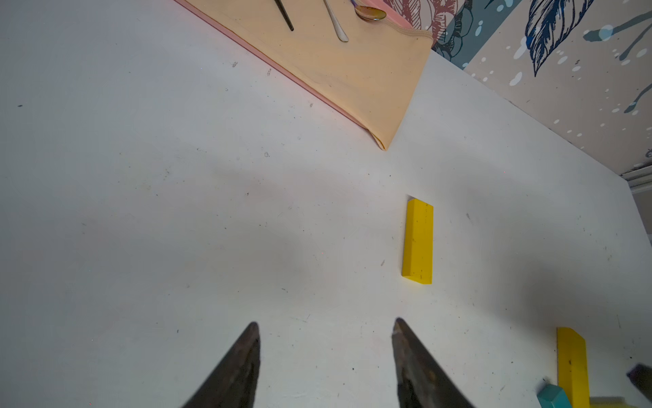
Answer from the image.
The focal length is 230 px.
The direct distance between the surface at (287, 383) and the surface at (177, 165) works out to 20.0 cm.
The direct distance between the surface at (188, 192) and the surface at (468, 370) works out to 33.2 cm.
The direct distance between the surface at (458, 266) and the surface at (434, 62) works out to 36.1 cm.
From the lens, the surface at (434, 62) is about 43.8 cm away.
